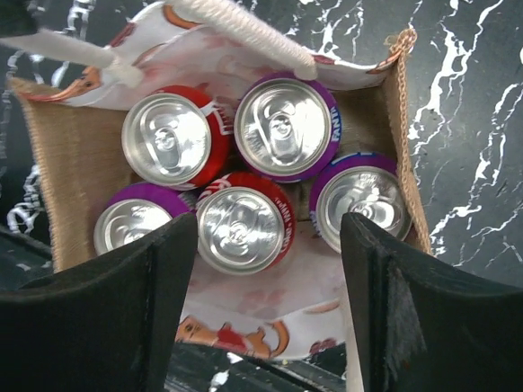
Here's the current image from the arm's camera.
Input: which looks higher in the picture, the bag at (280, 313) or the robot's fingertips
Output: The robot's fingertips
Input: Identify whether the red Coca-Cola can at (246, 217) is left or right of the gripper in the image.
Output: Left
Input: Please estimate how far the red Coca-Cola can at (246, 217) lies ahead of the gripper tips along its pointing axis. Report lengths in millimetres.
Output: 33 millimetres
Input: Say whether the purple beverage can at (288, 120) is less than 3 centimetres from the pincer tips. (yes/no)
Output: No
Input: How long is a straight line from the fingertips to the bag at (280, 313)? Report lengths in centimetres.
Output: 8.3 centimetres
